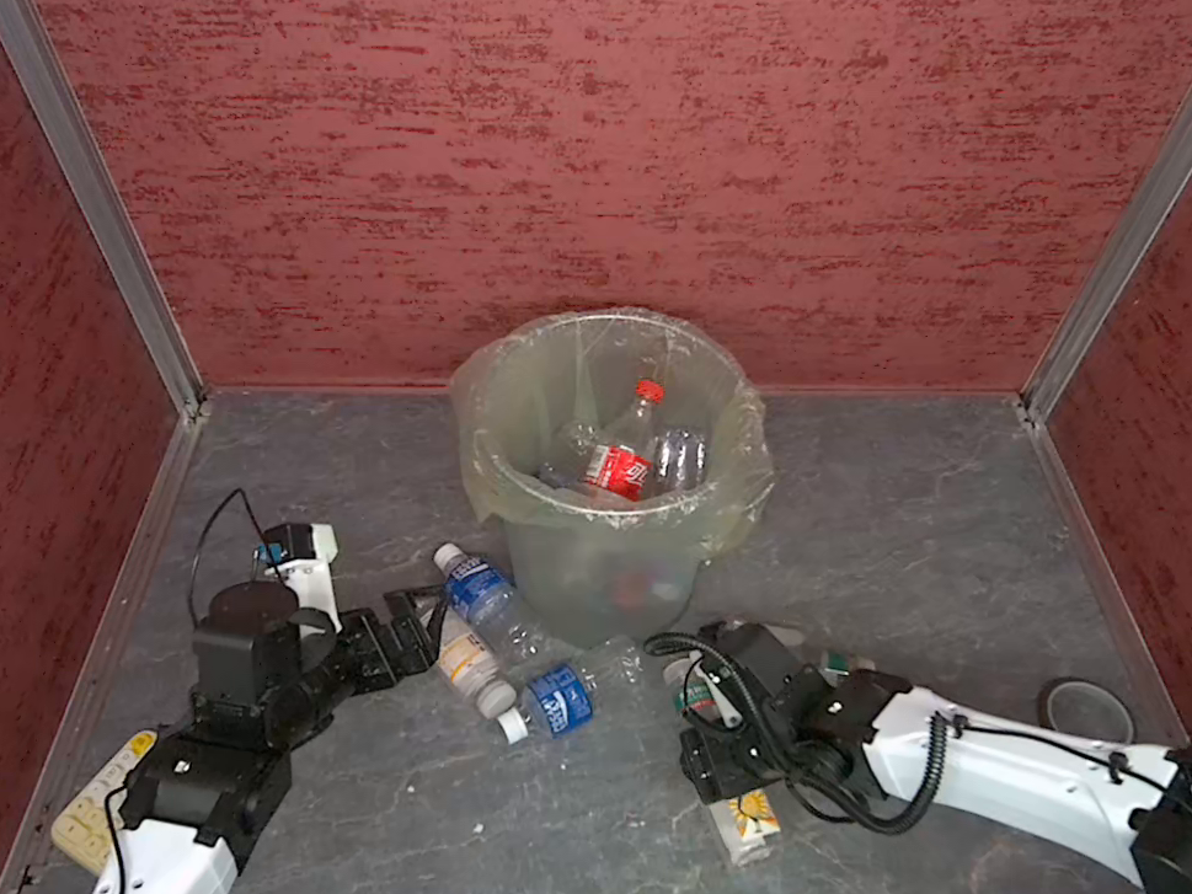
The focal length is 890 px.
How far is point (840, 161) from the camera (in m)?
0.988
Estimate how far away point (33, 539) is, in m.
0.933
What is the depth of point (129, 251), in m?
1.074
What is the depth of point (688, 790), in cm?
89.3
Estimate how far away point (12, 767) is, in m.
0.908
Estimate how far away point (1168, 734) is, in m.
0.980
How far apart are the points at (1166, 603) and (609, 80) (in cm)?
85.1
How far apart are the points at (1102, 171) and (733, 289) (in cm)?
42.8
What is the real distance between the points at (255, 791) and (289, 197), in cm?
72.1
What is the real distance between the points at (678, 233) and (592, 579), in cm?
42.8
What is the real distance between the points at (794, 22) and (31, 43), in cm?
75.0
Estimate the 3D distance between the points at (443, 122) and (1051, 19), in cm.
61.5
